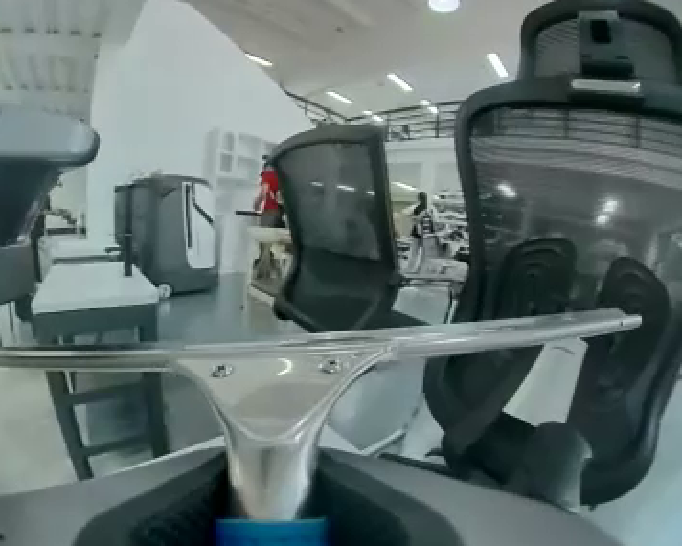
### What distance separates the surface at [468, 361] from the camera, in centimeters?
It's about 56.9 cm away.

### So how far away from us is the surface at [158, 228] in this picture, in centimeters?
About 205.4 cm from the camera.

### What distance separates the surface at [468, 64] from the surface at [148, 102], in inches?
About 213.1 in, straight-line.

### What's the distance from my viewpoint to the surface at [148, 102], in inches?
96.0 in or so.

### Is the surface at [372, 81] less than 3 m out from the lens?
No.

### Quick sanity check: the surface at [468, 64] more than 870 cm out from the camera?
No.

